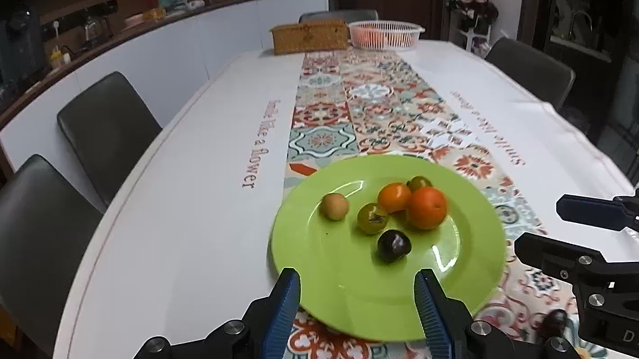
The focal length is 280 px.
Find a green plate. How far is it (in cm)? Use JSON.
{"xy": [361, 296], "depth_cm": 21.5}
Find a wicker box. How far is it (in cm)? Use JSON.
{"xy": [313, 36], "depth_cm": 79.7}
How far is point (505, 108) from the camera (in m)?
0.502
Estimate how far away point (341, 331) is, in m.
0.183
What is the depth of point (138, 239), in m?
0.266
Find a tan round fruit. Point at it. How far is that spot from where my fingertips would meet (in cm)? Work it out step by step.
Where the fingertips would meet: at (356, 276), depth ≈ 13.1 cm
Tan round fruit: at (333, 205), depth ≈ 26.6 cm
Forward = object depth − fingertip depth = 26.6 − 13.1 = 13.5 cm
Right of the fingertips ≈ -2.2 cm
Down from the fingertips ≈ -3.3 cm
Straight-line distance = √(forward² + right² + down²) = √(13.5² + (-2.2)² + (-3.3)²) = 14.1 cm
